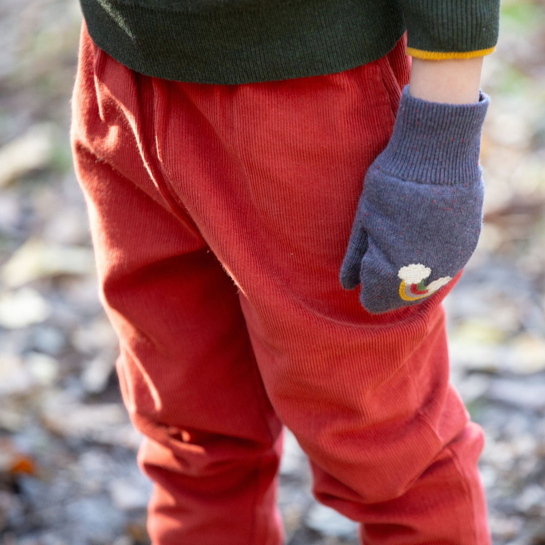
(1) What's the range from the camera to the mitten thumb near (x=353, y=257)? Give it in centimetres. Digits only.
Solution: 71
(2) What distance separates the yellow ribbed cuff near (x=447, y=53) from point (x=175, y=279)? Give it in centimetres. Digits only.
Solution: 30
(3) From this vantage point, how far off is the yellow ribbed cuff near (x=447, y=53)? Give it in centimetres. Digits only.
Solution: 66
(4) What's the length of the vector from the blue knitted mitten near (x=419, y=206) to the mitten thumb near (x=353, y=257)? Give it in centimetres. Digits only.
Solution: 6
